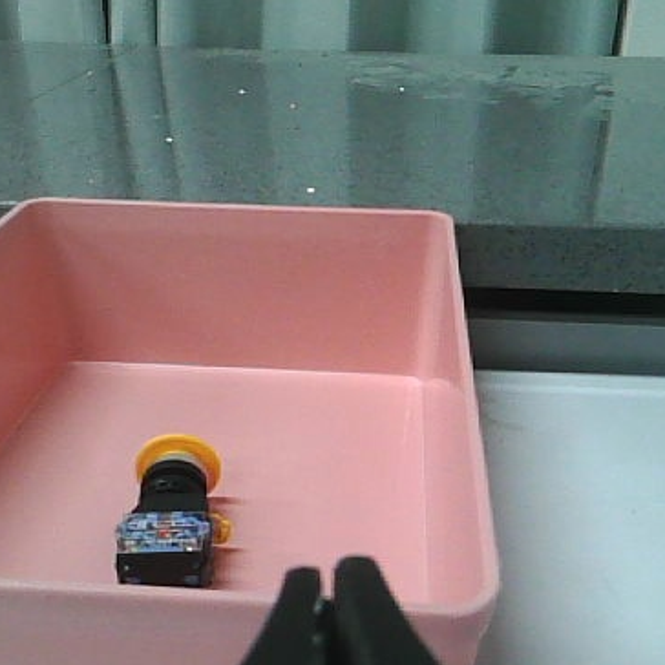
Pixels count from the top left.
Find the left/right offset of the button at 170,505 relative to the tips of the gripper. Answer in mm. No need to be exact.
66 millimeters to the left
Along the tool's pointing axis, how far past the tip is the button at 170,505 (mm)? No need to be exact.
about 231 millimeters
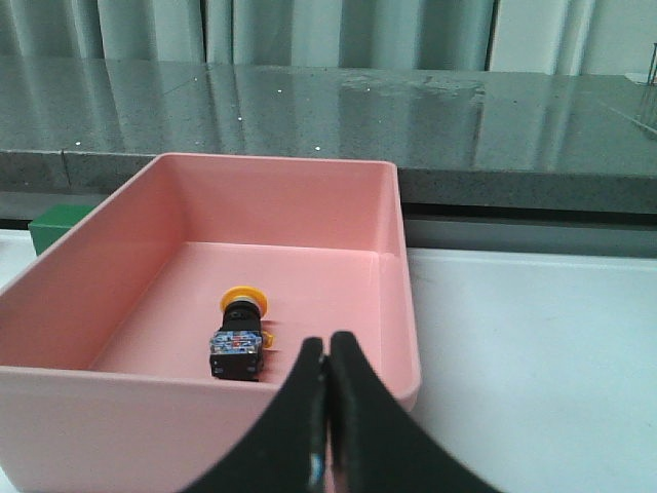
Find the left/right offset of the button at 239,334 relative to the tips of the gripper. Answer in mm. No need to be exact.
66 millimeters to the left
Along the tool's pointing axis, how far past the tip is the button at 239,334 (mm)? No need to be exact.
about 223 millimeters
